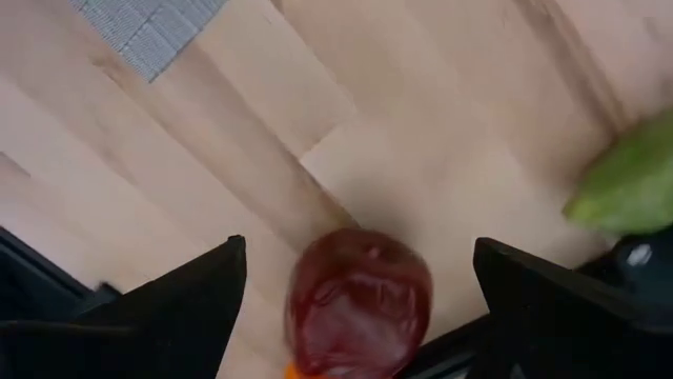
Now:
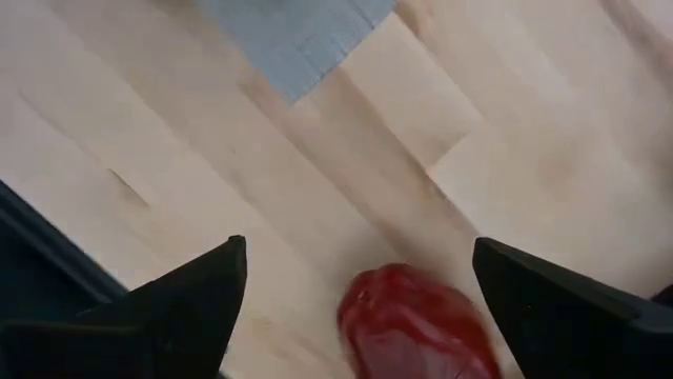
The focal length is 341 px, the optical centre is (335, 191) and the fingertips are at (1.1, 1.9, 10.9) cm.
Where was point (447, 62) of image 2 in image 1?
[314, 45]
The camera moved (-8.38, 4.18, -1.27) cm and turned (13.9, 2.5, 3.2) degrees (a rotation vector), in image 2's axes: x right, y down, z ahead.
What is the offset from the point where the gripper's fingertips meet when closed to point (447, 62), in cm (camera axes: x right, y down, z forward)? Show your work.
Same point in image 1: (314, 45)
Lens distortion: small
Corrected for the turn = (314, 45) rotated by (-13.9, -2.5, -3.2) degrees = (296, 137)
Parallax in x = 296 − 447 = -151 px
Pixels from centre = 296 − 335 = -39 px
Depth = (focal length × move right − pixels from centre × move ahead) / parallax = (341 × (-8.38) − (-39) × (-1.27)) / (-151) = (-2857.58 − 49.53) / (-151) = -2907.11 / (-151) = 19.3 cm
Right of the camera = (x − centre x) × depth / focal length = (447 − 335) × 19.3 / 341 = 6.3 cm
Down from the camera = (y − centre y) × depth / focal length = (62 − 191) × 19.3 / 341 = -7.3 cm
Offset = (right, down, depth) − fingertips = (6.3, -7.3, 19.3) − (1.1, 1.9, 10.9) = (5.2, -9.2, 8.4) cm
Between the fingers? no
